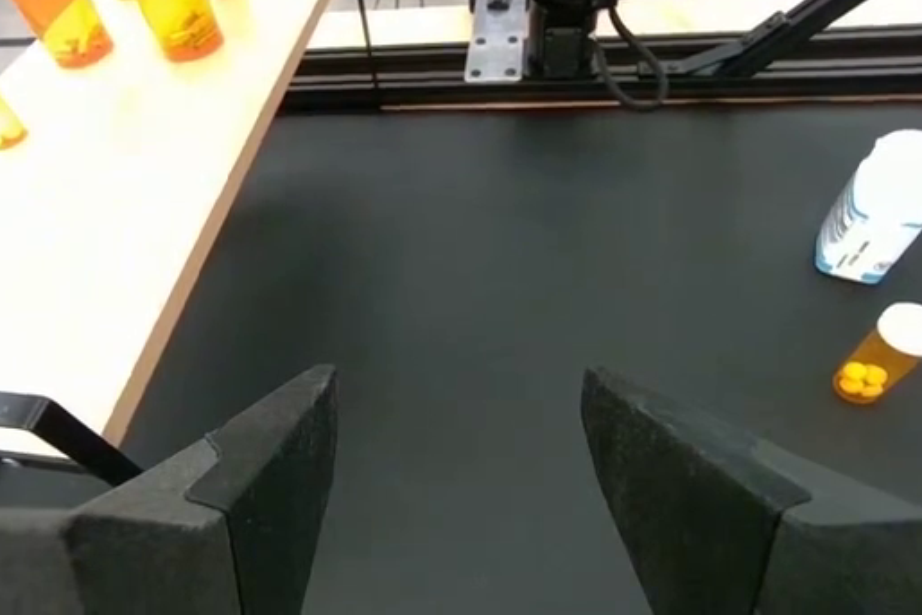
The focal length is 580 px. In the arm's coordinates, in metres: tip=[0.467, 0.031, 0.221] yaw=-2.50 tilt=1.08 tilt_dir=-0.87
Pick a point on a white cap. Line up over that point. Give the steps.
White cap: pixel (912, 327)
Where the gripper would land: below the image
Offset right in the image ~ 0.218 m
Offset up in the image ~ 0.114 m
Image right, in the arm's axes = (cos(yaw), sin(yaw)) = (cos(-2.50), sin(-2.50)) = (-0.801, -0.598)
Image up, in the arm's axes = (-sin(yaw), cos(yaw)) = (0.598, -0.801)
Move = offset right * image right + offset up * image up = 0.218 * (-0.801, -0.598) + 0.114 * (0.598, -0.801) = (-0.106, -0.222) m
Target = tip + move = (0.467, 0.031) + (-0.106, -0.222) = (0.361, -0.191) m
Distance to move = sqrt((-0.106)**2 + (-0.222)**2) = 0.246 m
Lined up already (within 0.02 m)? 0.246 >= 0.02, so no
